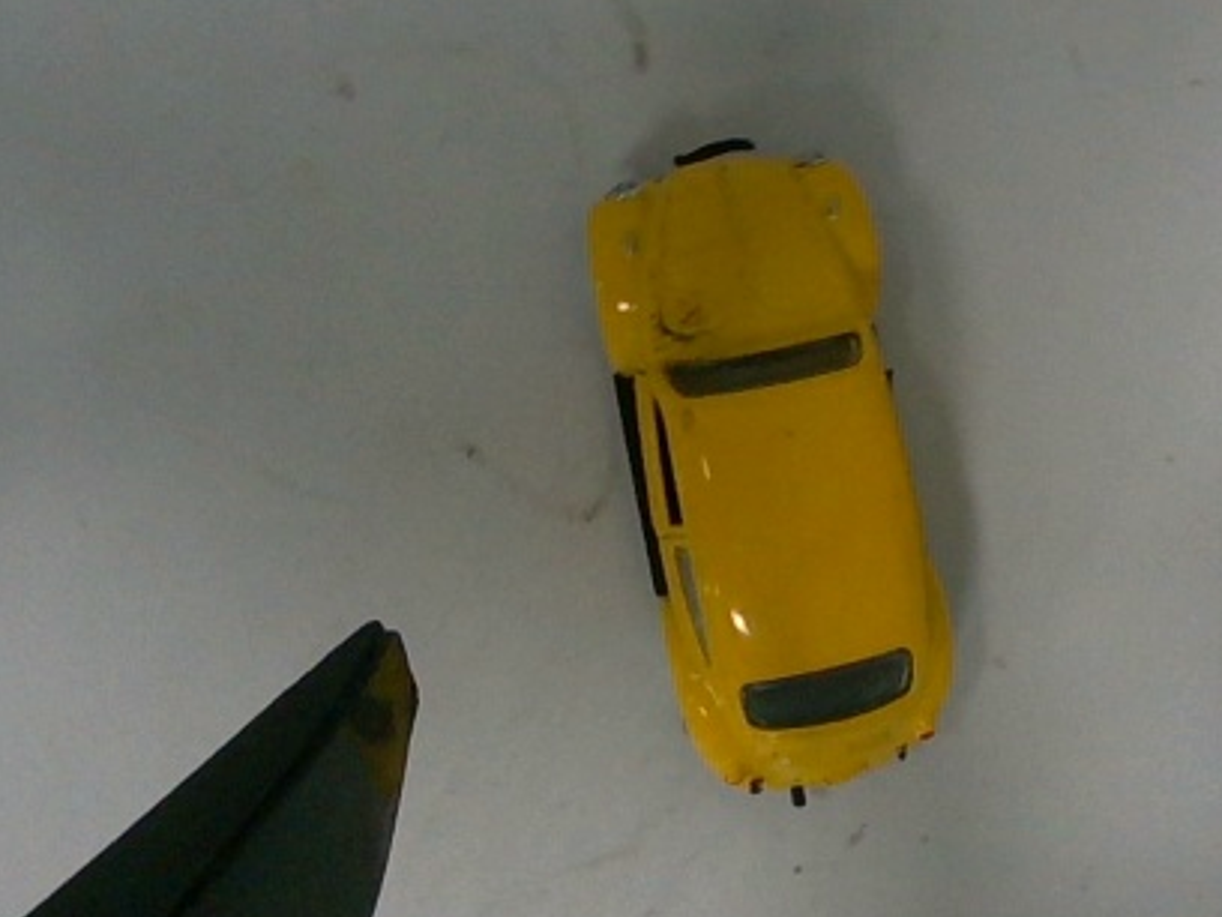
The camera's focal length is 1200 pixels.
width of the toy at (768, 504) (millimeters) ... 43
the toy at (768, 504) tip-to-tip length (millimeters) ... 100
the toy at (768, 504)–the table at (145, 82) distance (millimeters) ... 129
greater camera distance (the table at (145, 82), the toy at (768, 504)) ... table
